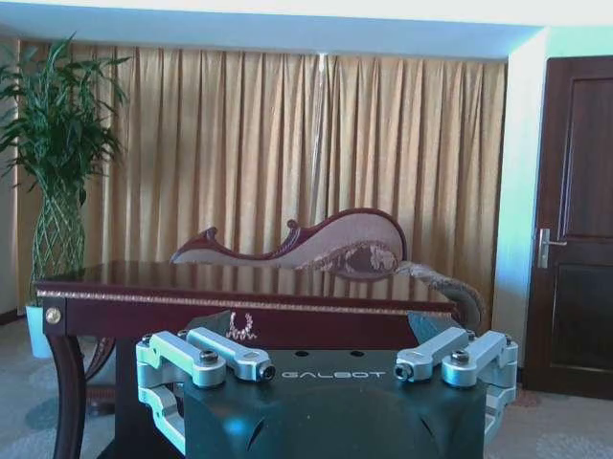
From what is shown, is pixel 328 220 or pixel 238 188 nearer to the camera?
pixel 328 220

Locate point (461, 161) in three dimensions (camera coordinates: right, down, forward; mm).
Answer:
(1338, -597, 3154)

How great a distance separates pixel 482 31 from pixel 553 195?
3.766 feet

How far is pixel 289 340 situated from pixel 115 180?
270.9 centimetres

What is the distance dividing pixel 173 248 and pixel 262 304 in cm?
237.8

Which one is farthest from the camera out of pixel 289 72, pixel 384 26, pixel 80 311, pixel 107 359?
pixel 289 72

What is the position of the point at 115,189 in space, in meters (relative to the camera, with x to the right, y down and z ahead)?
(-1.579, -0.355, 3.149)

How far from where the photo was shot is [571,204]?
218.4 centimetres

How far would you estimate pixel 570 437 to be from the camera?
1774 millimetres

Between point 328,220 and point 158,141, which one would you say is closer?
point 328,220

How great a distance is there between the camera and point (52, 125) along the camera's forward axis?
7.670 feet

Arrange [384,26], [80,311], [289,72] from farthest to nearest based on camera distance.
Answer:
[289,72], [384,26], [80,311]

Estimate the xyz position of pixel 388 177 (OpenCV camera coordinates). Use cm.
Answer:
(72.2, -45.8, 315.6)

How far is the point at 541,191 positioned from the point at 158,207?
9.240 ft

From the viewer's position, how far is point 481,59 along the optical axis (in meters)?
3.12

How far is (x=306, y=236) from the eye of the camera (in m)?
2.65

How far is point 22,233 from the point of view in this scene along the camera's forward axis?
313.6 centimetres

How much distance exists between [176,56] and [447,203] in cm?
257.2

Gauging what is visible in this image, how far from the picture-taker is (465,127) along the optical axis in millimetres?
3148

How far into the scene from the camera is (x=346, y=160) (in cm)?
315.2

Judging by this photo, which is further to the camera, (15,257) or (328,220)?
(15,257)

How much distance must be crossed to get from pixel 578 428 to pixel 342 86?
2.75 metres

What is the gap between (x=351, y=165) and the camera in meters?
3.18
